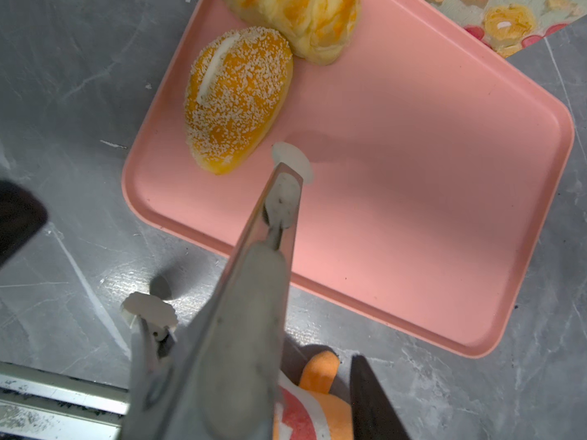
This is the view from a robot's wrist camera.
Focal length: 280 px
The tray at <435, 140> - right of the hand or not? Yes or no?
yes

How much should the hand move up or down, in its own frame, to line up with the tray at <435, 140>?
up 22 millimeters

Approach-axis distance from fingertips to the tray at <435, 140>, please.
213 millimeters

